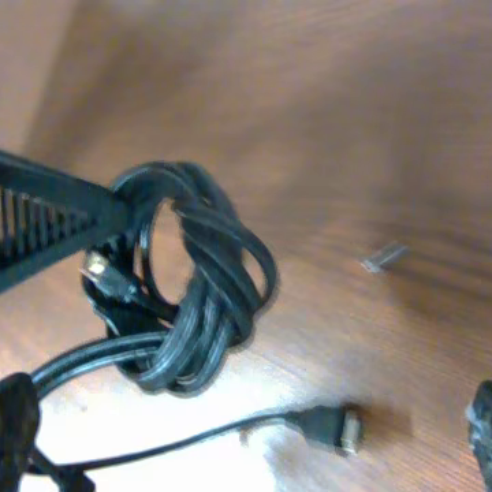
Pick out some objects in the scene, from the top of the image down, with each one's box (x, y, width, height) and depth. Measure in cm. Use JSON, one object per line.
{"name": "small silver metal piece", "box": [361, 242, 46, 31], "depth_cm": 23.3}
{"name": "small silver metal piece", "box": [340, 410, 24, 45], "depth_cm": 22.0}

